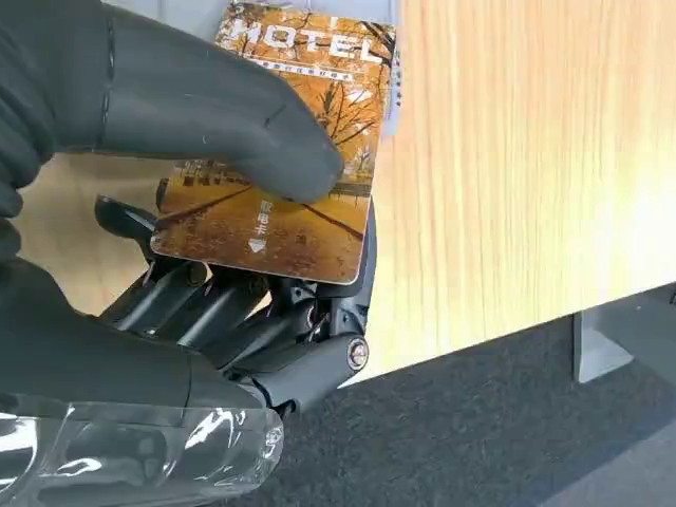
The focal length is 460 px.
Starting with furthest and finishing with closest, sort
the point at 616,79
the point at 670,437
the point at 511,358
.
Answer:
1. the point at 670,437
2. the point at 511,358
3. the point at 616,79

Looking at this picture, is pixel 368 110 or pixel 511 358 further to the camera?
pixel 511 358

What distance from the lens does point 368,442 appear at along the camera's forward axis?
1148 mm

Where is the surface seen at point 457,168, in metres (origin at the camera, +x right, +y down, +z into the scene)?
(0.060, -0.043, 0.230)

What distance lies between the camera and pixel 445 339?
0.787 ft

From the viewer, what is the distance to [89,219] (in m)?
0.170

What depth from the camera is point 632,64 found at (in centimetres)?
27.4

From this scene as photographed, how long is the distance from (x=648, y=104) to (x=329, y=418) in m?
0.968

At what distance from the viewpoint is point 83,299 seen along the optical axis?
0.174 meters

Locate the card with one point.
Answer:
(303,235)

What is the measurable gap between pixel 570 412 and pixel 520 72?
151.8cm

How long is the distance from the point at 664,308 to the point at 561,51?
138.0cm

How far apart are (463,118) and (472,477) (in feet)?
4.414

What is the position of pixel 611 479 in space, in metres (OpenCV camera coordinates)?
(0.965, 0.798, 1.614)

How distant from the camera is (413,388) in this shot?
3.879 ft

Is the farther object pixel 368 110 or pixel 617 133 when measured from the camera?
pixel 617 133

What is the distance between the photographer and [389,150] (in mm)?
211

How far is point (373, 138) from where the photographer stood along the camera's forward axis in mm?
124
